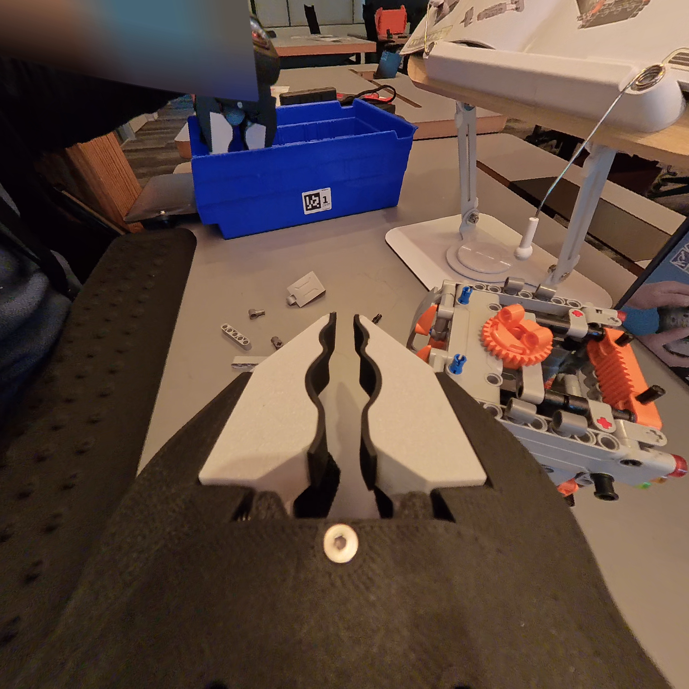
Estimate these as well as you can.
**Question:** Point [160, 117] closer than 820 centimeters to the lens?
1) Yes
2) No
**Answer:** 1

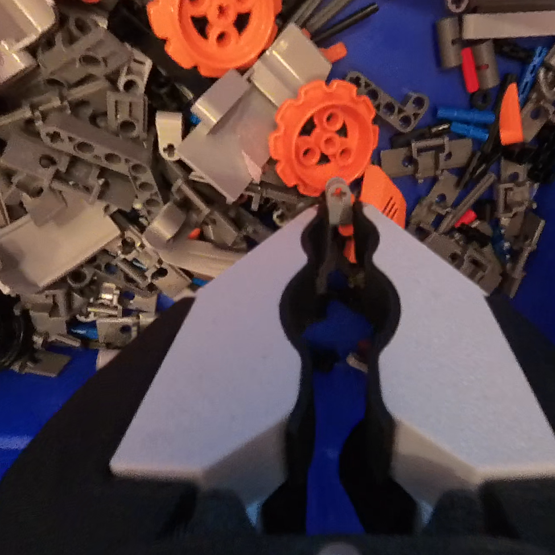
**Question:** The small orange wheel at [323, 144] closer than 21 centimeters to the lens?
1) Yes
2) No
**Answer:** 1

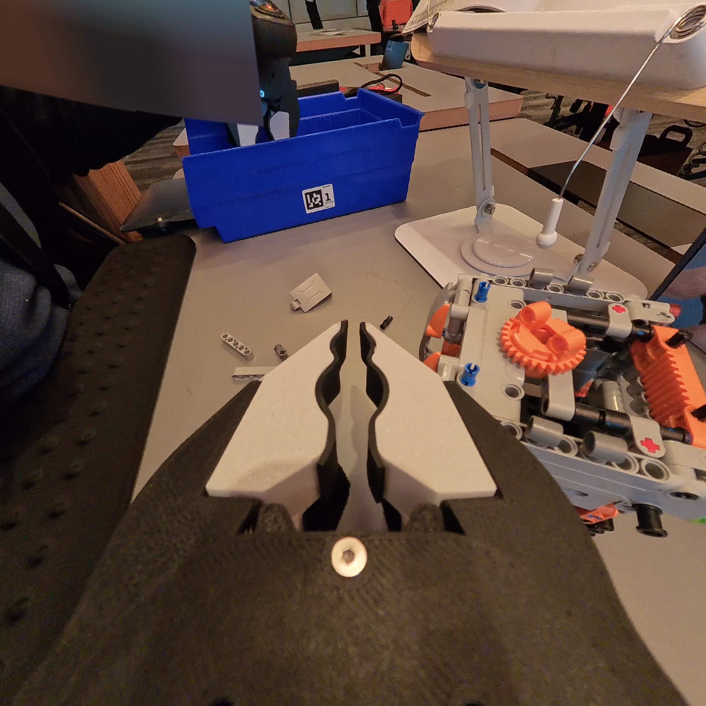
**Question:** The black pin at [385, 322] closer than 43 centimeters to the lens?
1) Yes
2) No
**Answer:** 1

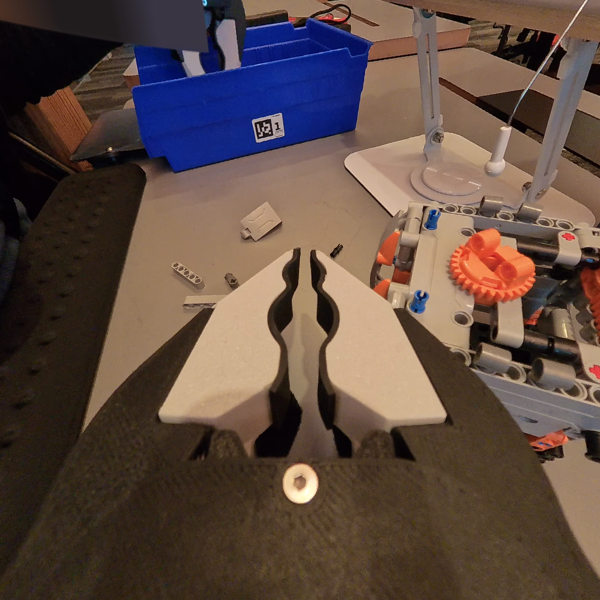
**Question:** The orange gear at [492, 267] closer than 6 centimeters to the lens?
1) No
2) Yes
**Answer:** 1

